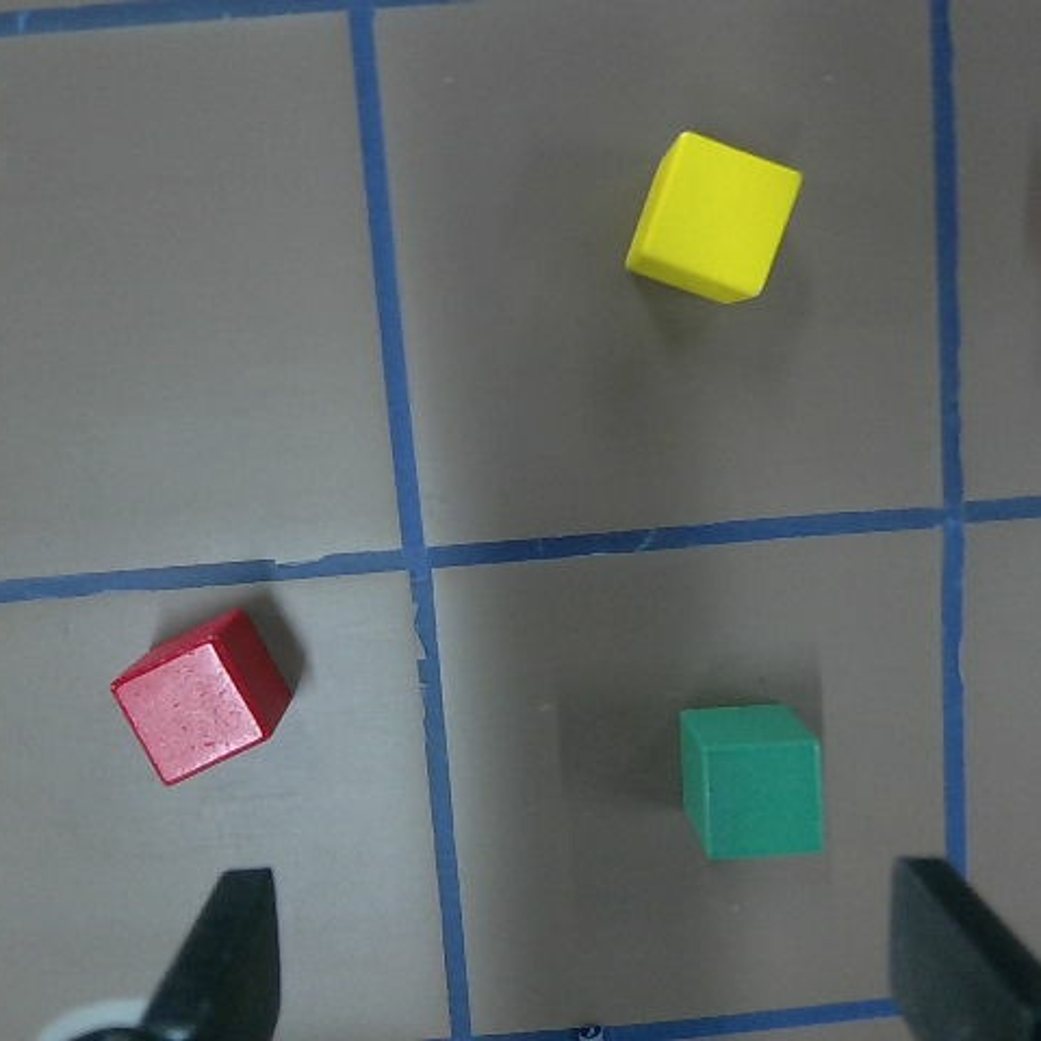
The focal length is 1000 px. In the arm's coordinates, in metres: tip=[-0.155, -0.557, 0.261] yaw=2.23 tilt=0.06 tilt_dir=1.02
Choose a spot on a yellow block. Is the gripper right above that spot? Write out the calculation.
Yellow block: pixel (716, 211)
Going straight down, the gripper lands at: (514, 558)
Gap right in the image ≈ 0.071 m
Gap up in the image ≈ 0.134 m
Image right, in the arm's axes = (cos(yaw), sin(yaw)) = (cos(2.23), sin(2.23)) = (-0.612, 0.790)
Image up, in the arm's axes = (-sin(yaw), cos(yaw)) = (-0.790, -0.612)
Move = gap right · image right + gap up · image up = 0.071 · (-0.612, 0.790) + 0.134 · (-0.790, -0.612) = (-0.149, -0.026) m
Target = tip + move = (-0.155, -0.557) + (-0.149, -0.026) = (-0.304, -0.583) m
Distance to move = √((-0.149)² + (-0.026)²) = 0.151 m
Lined up (within 0.02 m)? 0.151 ≥ 0.02, so no
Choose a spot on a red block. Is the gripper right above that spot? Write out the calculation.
Red block: pixel (204, 695)
Going straight down, the gripper lands at: (514, 558)
Gap right in the image ≈ -0.118 m
Gap up in the image ≈ -0.040 m
Image right, in the arm's axes = (cos(yaw), sin(yaw)) = (cos(2.23), sin(2.23)) = (-0.612, 0.790)
Image up, in the arm's axes = (-sin(yaw), cos(yaw)) = (-0.790, -0.612)
Move = gap right · image right + gap up · image up = -0.118 · (-0.612, 0.790) + (-0.040) · (-0.790, -0.612) = (0.104, -0.069) m
Target = tip + move = (-0.155, -0.557) + (0.104, -0.069) = (-0.051, -0.626) m
Distance to move = √(0.104² + (-0.069)²) = 0.125 m
Lined up (within 0.02 m)? 0.125 ≥ 0.02, so no
